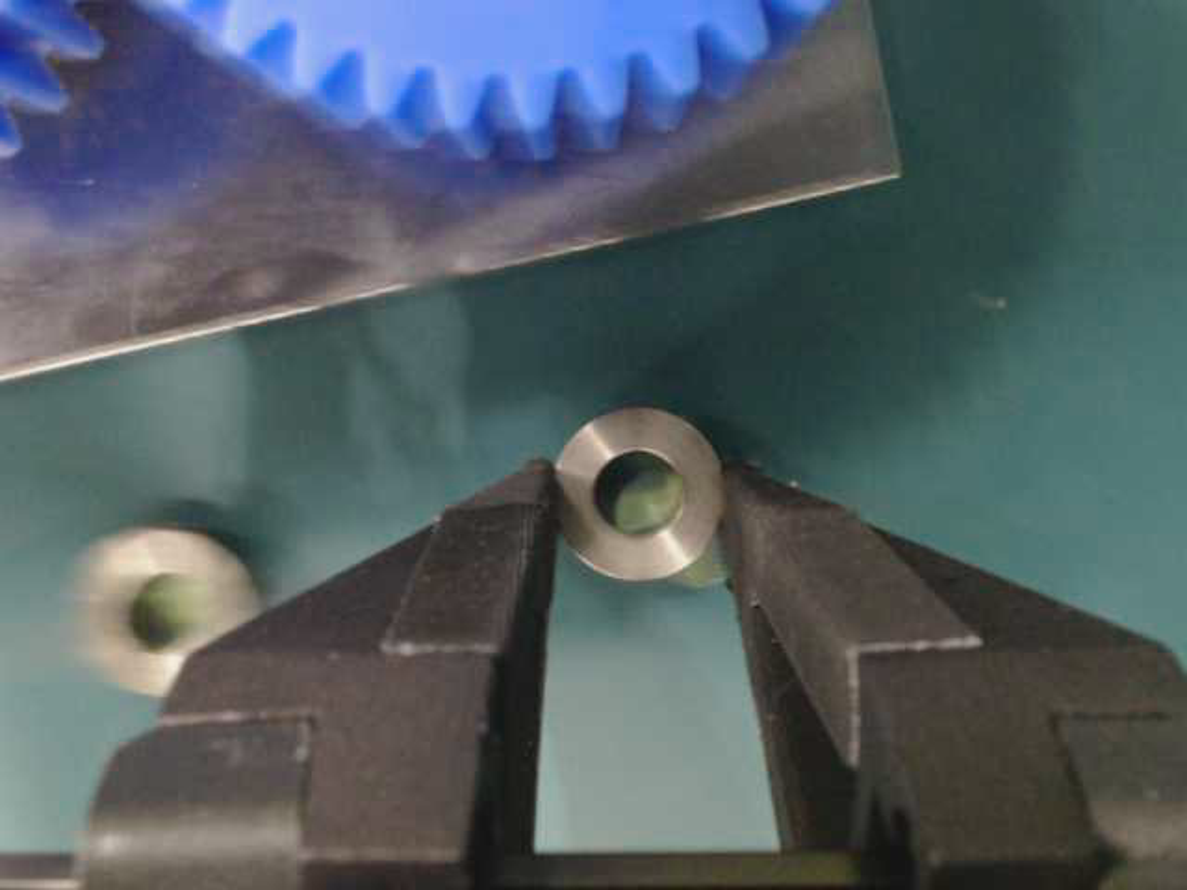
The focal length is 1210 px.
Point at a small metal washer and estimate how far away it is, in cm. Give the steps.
Location: (661, 555)
Edge pixels: (634, 408), (648, 580)
Size in the image = √((648 − 634)² + (580 − 408)²) = 173 px
Actual size ≈ 2.2 cm
Distance = focal length × actual size ÷ size in the image = 1210 × 2.2 ÷ 173 = 15.4 cm
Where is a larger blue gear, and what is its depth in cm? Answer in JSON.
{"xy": [472, 75], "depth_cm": 10.0}
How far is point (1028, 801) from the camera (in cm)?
7.7
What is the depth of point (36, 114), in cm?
13.8
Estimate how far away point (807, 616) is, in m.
0.11
